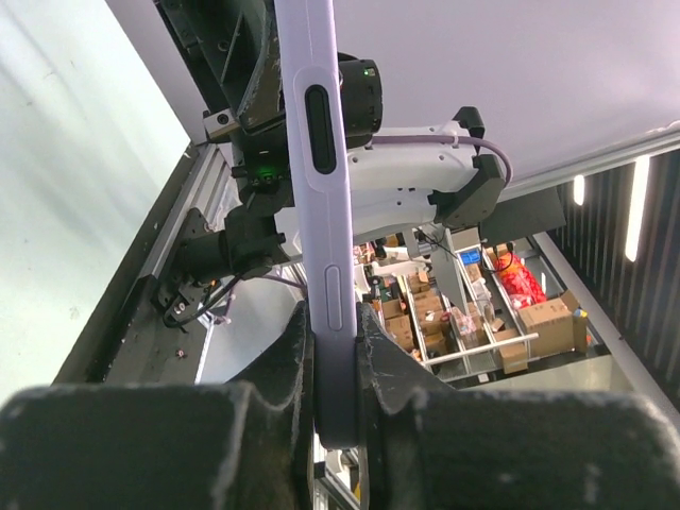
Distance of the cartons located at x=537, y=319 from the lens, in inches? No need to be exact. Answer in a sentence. The range from the camera to the cartons located at x=537, y=319 is 175 in.
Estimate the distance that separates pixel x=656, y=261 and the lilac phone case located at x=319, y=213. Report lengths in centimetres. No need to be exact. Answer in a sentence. Pixel x=656, y=261 and the lilac phone case located at x=319, y=213 sit about 470 cm from each other.
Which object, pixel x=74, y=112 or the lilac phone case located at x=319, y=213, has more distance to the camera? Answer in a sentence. Between pixel x=74, y=112 and the lilac phone case located at x=319, y=213, the greater distance from the camera belongs to pixel x=74, y=112.
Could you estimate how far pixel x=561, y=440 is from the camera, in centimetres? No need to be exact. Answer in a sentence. The depth of pixel x=561, y=440 is 3 cm.
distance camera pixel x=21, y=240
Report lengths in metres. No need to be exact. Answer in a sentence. Pixel x=21, y=240 has a depth from the camera of 0.34 m.
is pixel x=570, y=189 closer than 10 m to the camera yes
